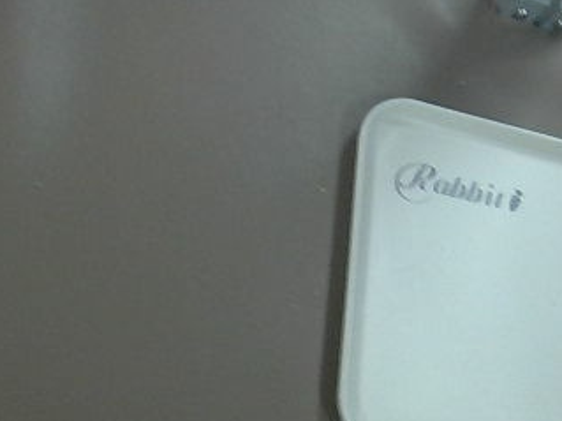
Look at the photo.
Which object lies further away from the lens, the spot at pixel (356,224) or the spot at pixel (104,356)? spot at pixel (356,224)
I'm wondering how far the spot at pixel (312,402) is from the spot at pixel (377,411). In millimetres, please. Leave out the unit. 36
If I'm looking through this camera, how far away is the spot at pixel (377,411) (millimetres)? Leave out the unit. 428
Could you estimate how far the spot at pixel (196,384) is from the camera (millimetres)? Leave out the unit. 403
distance camera the spot at pixel (48,201)
In millimetres, please. Leave out the unit. 416
what is distance of the spot at pixel (312,402) to the camera
In millimetres, please. Leave out the unit. 420
How far is the spot at pixel (356,224) from the spot at pixel (104,356) (millimetres)? Leave out the unit. 160
From this vantage point, how far off is the spot at pixel (393,407) (millimetres)? Leave out the unit. 432
